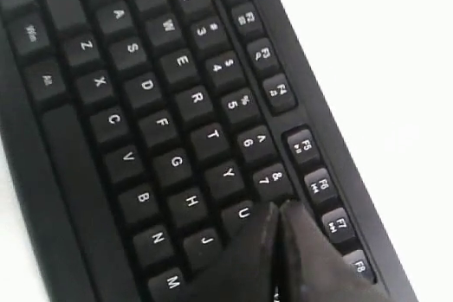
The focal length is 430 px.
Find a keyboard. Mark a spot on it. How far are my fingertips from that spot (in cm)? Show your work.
Where the fingertips would meet: at (278, 254), depth ≈ 12.0 cm
Keyboard: at (152, 118), depth ≈ 19.1 cm
Forward = object depth − fingertip depth = 19.1 − 12.0 = 7.1 cm
Right of the fingertips ≈ -5.5 cm
Down from the fingertips ≈ -4.1 cm
Total distance = √(forward² + right² + down²) = √(7.1² + (-5.5)² + (-4.1)²) = 9.9 cm
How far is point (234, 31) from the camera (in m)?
0.202
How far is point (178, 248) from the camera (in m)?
0.183
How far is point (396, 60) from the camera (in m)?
0.224
